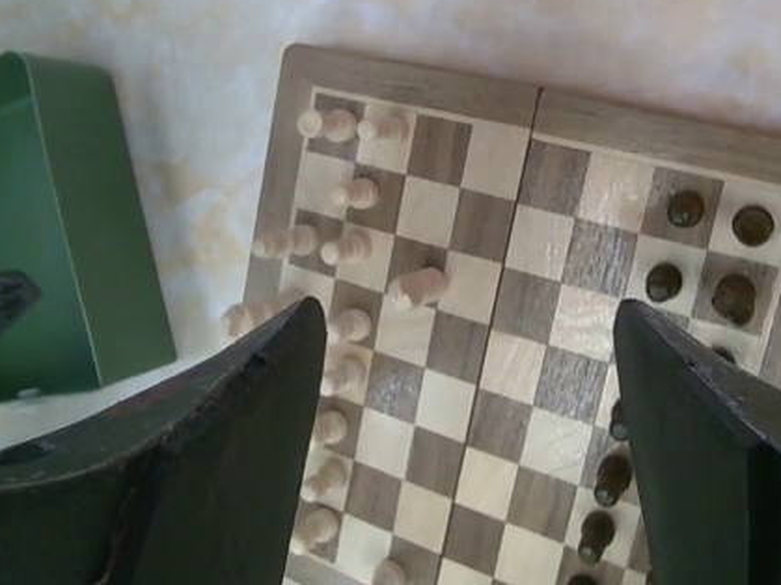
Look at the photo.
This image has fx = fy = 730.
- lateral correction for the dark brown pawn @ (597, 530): Right
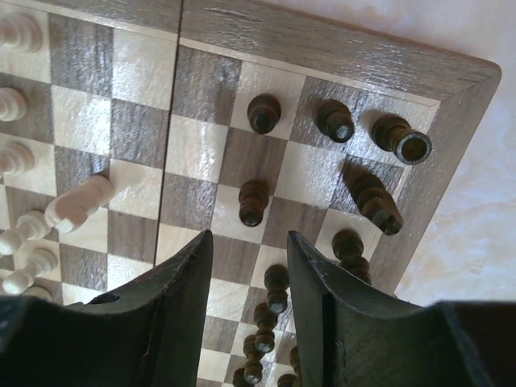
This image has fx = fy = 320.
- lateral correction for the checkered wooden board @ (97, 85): Left
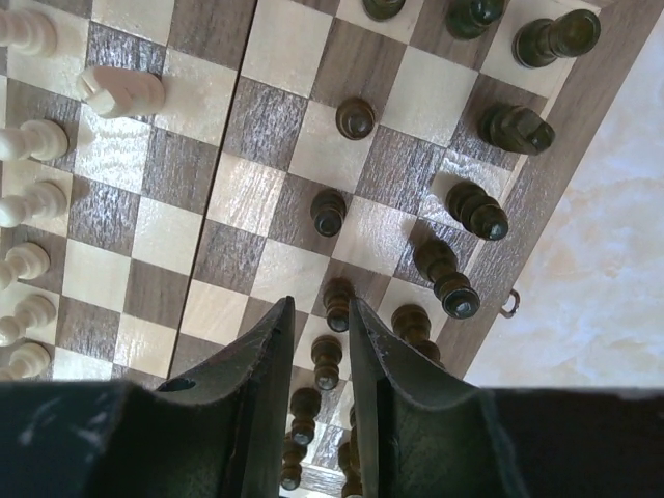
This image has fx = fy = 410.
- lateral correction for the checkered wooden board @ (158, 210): Left
